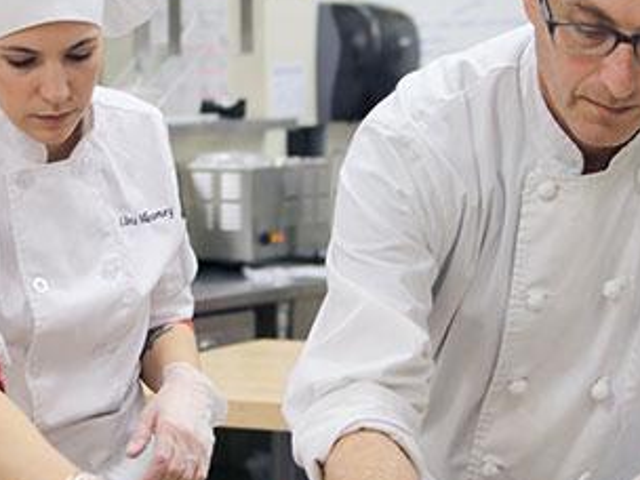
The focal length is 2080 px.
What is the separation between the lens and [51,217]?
2.84 meters

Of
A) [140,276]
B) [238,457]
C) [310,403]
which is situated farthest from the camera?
[238,457]

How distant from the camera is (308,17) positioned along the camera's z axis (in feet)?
26.8

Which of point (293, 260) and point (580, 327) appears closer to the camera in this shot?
point (580, 327)

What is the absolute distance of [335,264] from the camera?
7.47 feet

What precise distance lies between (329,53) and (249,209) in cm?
207

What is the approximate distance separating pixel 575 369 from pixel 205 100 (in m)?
4.54

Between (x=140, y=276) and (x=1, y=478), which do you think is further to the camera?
(x=140, y=276)

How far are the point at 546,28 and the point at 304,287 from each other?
3.79 m

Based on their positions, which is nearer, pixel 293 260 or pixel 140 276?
pixel 140 276

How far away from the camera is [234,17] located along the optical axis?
7084mm

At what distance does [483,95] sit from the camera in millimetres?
2392

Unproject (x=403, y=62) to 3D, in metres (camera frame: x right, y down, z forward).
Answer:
(0.33, -0.70, 8.18)

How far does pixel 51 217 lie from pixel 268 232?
3.36 meters

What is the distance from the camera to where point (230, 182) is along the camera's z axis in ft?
20.2

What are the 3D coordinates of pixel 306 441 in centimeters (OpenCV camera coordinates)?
(-1, 21, 215)

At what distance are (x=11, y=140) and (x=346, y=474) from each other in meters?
0.95

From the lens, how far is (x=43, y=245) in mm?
2829

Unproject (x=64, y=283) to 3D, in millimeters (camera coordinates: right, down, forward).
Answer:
(-350, 59, 2853)

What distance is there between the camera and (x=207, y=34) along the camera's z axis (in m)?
7.04

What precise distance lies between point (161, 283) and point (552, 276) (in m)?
0.81

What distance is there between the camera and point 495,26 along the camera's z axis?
8674mm

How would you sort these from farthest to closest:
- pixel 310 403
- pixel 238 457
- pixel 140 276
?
1. pixel 238 457
2. pixel 140 276
3. pixel 310 403
